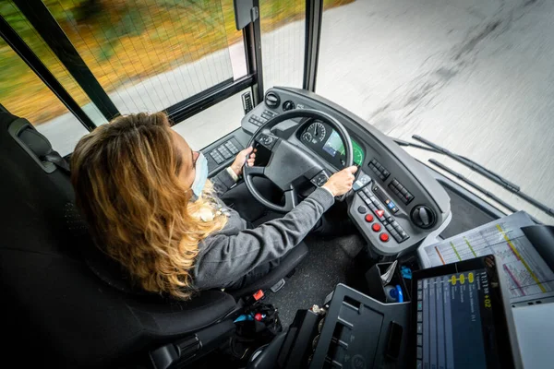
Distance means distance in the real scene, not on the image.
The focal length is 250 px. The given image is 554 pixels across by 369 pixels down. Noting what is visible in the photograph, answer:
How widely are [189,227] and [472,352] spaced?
2.60 feet

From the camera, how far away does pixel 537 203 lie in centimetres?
125

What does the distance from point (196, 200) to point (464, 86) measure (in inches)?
88.5

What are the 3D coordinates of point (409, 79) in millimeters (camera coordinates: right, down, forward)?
(1162, -919, 2178)

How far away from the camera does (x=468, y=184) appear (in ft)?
4.65

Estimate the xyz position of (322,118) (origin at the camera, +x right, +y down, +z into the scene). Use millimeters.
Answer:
(213, -308, 1157)

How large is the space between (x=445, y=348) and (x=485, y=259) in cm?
25

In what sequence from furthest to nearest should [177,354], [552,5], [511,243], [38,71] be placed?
[552,5] → [38,71] → [511,243] → [177,354]

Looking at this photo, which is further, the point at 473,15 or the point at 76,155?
the point at 473,15

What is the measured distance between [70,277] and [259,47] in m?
1.53

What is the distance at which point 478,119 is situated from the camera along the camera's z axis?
1.72m

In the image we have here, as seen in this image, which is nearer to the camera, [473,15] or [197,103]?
[197,103]

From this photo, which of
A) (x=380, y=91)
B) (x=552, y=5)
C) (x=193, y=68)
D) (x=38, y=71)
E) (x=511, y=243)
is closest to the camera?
(x=511, y=243)

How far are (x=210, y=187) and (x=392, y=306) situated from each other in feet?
2.78

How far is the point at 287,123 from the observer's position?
56.4 inches

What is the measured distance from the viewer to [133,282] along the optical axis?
0.69 meters

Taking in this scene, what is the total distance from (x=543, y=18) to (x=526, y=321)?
11.0 ft

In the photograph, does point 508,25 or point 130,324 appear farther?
point 508,25

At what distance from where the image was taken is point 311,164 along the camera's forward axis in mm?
1253

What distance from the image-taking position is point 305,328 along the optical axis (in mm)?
785

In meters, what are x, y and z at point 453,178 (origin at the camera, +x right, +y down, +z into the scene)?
(1.05, -0.04, 1.47)

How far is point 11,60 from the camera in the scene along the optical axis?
100 cm

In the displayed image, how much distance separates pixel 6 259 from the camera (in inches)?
18.8
